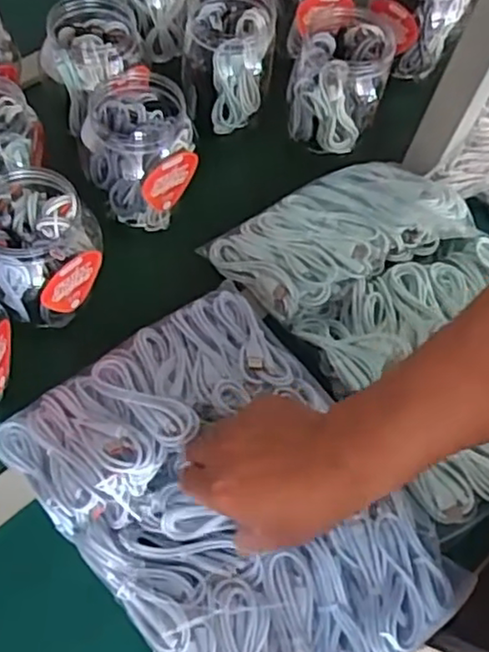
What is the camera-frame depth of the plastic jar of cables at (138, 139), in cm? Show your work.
Opposite edges: (138, 67), (138, 228)
True span across the line of sight: about 16.8 cm
Apparent span = 228 - 67 = 161 px
Focal length: about 670 px
Distance from the camera = focal length * true span / apparent span = 670 * 16.8 / 161 = 69.9 cm
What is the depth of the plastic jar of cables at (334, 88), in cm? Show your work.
Opposite edges: (341, 4), (341, 154)
True span across the line of sight: about 16.8 cm
Apparent span = 154 - 4 = 150 px
Distance from the camera = focal length * true span / apparent span = 670 * 16.8 / 150 = 75.0 cm
